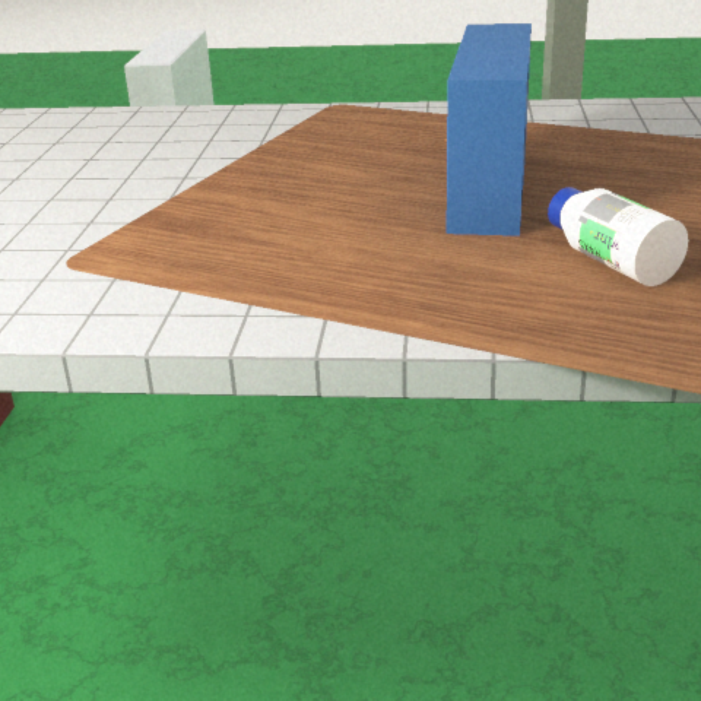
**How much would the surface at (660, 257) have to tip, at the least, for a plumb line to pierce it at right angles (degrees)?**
90°

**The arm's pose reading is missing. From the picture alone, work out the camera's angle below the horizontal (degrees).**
30°

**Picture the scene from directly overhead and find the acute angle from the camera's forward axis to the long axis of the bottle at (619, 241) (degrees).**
27°

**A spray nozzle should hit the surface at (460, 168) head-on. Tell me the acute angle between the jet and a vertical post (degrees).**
90°

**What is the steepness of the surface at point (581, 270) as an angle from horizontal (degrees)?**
0°

